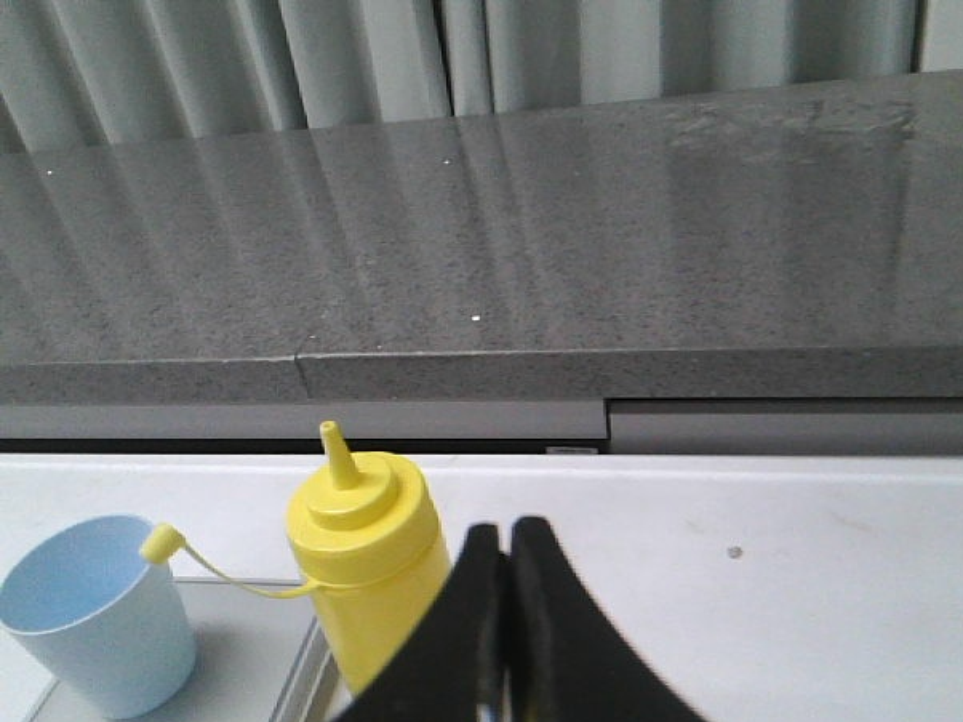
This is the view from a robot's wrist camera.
Query: displacement to the light blue cup, fingertip origin, gripper axes
Reply in plain English.
Result: 19.3 cm to the left, 17.0 cm down and 19.8 cm forward, relative to the hand.
Query: From the wrist camera, does the yellow seasoning bottle show up left or right of the gripper? Reply in plain English.
Result: Left.
Query: How far is the yellow seasoning bottle from me, looking through this camera? Reply in plain English.
Result: It's 31.4 cm away.
